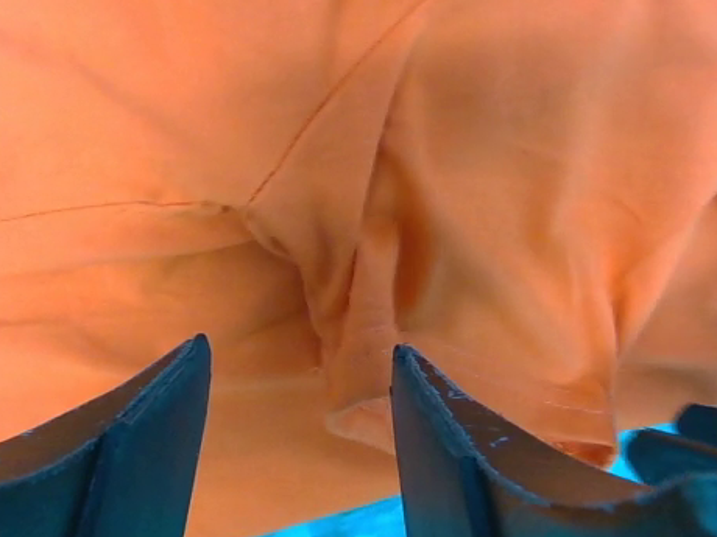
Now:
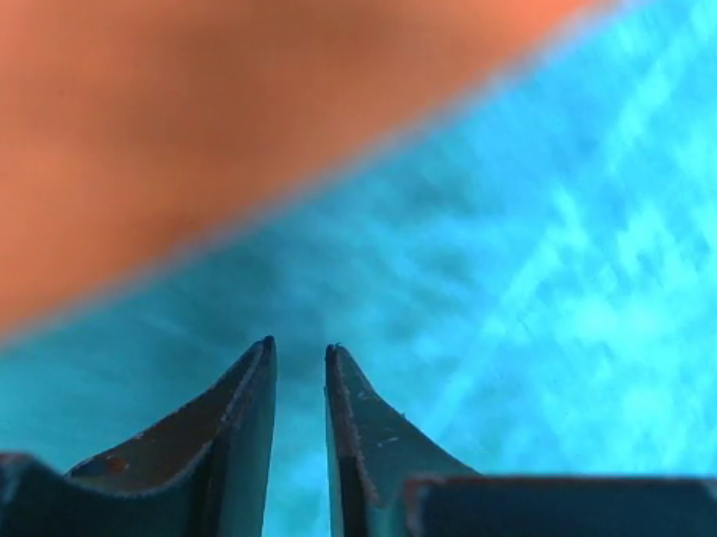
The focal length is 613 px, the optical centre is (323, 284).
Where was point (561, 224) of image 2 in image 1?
hidden
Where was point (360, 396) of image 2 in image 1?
on the gripper
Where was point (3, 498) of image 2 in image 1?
on the gripper
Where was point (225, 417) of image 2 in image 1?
on the gripper
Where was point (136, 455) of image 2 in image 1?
on the gripper
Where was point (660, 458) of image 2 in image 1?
out of view
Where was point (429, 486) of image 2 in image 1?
on the gripper
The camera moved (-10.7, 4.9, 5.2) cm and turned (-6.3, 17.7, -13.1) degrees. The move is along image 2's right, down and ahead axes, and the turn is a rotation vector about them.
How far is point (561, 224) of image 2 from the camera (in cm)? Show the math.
Same point in image 1: hidden, so can't triangulate
Estimated depth ≈ 19.3 cm
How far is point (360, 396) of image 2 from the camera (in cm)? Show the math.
Same point in image 1: it moves with the camera, so can't triangulate
Estimated depth ≈ 10.7 cm
